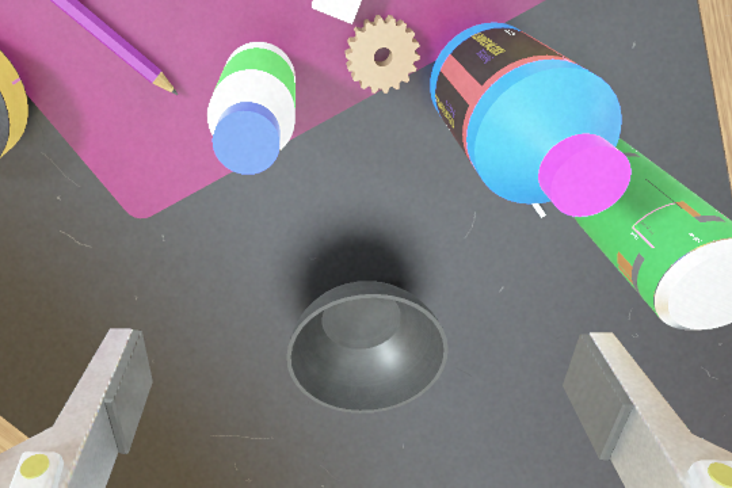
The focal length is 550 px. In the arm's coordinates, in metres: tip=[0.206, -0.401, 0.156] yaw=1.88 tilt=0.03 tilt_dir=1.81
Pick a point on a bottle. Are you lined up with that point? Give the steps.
Bottle: at (252, 107)
Going straight down, the gripper lands at: (320, 77)
Gap right in the picture ≈ -0.033 m
Gap up in the picture ≈ 0.015 m (as if seen from straight overhead; perspective puts the point's pixel below the landing spot)
Picture right, in the arm's axes = (cos(yaw), sin(yaw)) = (cos(1.88), sin(1.88)) = (-0.304, 0.953)
Picture up, in the arm's axes = (-sin(yaw), cos(yaw)) = (-0.953, -0.304)
Move = gap right × picture right + gap up × picture up = -0.033 × (-0.304, 0.953) + 0.015 × (-0.953, -0.304) = (-0.004, -0.036) m
Target = tip + move = (0.206, -0.401) + (-0.004, -0.036) = (0.202, -0.437) m
Length of the move = √((-0.004)² + (-0.036)²) = 0.036 m
Lined up (within 0.02 m)? 0.036 ≥ 0.02, so no
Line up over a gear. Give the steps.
Gear: at (378, 39)
Going straight down, the gripper lands at: (320, 77)
Gap right in the picture ≈ 0.033 m
Gap up in the picture ≈ 0.024 m
Picture right, in the arm's axes = (cos(yaw), sin(yaw)) = (cos(1.88), sin(1.88)) = (-0.304, 0.953)
Picture up, in the arm's axes = (-sin(yaw), cos(yaw)) = (-0.953, -0.304)
Move = gap right × picture right + gap up × picture up = 0.033 × (-0.304, 0.953) + 0.024 × (-0.953, -0.304) = (-0.033, 0.024) m
Target = tip + move = (0.206, -0.401) + (-0.033, 0.024) = (0.173, -0.377) m
Length of the move = √((-0.033)² + 0.024²) = 0.041 m
Lined up before moving (within 0.02 m)? 0.041 ≥ 0.02, so no
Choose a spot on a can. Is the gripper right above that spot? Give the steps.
Can: at (670, 247)
Going straight down, the gripper lands at: (320, 77)
Gap right in the picture ≈ 0.159 m
Gap up in the picture ≈ -0.048 m
Picture right, in the arm's axes = (cos(yaw), sin(yaw)) = (cos(1.88), sin(1.88)) = (-0.304, 0.953)
Picture up, in the arm's axes = (-sin(yaw), cos(yaw)) = (-0.953, -0.304)
Move = gap right × picture right + gap up × picture up = 0.159 × (-0.304, 0.953) + (-0.048) × (-0.953, -0.304) = (-0.003, 0.166) m
Target = tip + move = (0.206, -0.401) + (-0.003, 0.166) = (0.203, -0.235) m
Length of the move = √((-0.003)² + 0.166²) = 0.166 m
Lined up (within 0.02 m)? 0.166 ≥ 0.02, so no
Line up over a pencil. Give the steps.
Pencil: at (114, 42)
Going straight down, the gripper lands at: (320, 77)
Gap right in the picture ≈ -0.117 m
Gap up in the picture ≈ 0.024 m
Picture right, in the arm's axes = (cos(yaw), sin(yaw)) = (cos(1.88), sin(1.88)) = (-0.304, 0.953)
Picture up, in the arm's axes = (-sin(yaw), cos(yaw)) = (-0.953, -0.304)
Move = gap right × picture right + gap up × picture up = -0.117 × (-0.304, 0.953) + 0.024 × (-0.953, -0.304) = (0.013, -0.119) m
Target = tip + move = (0.206, -0.401) + (0.013, -0.119) = (0.219, -0.520) m
Length of the move = √(0.013² + (-0.119)²) = 0.120 m
Lined up before moving (within 0.02 m)? 0.120 ≥ 0.02, so no
